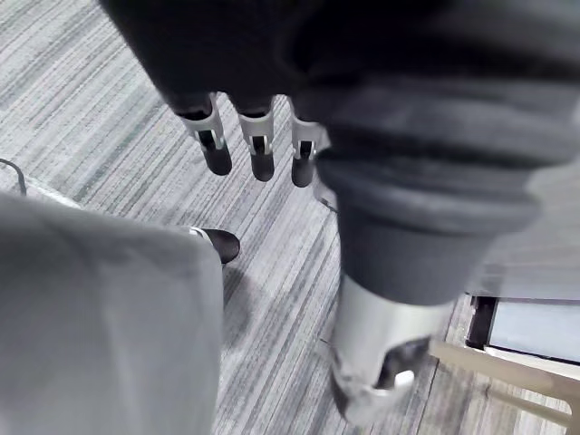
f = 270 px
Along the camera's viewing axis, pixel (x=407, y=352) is 7.9 centimetres out.
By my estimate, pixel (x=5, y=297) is 11.3 centimetres from the camera.
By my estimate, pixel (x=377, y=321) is 7.5 centimetres from the camera.
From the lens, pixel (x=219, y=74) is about 6.3 centimetres away.
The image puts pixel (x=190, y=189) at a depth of 53.5 centimetres.
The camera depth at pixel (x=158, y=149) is 52.8 centimetres.
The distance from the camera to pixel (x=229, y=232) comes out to 54.0 centimetres.
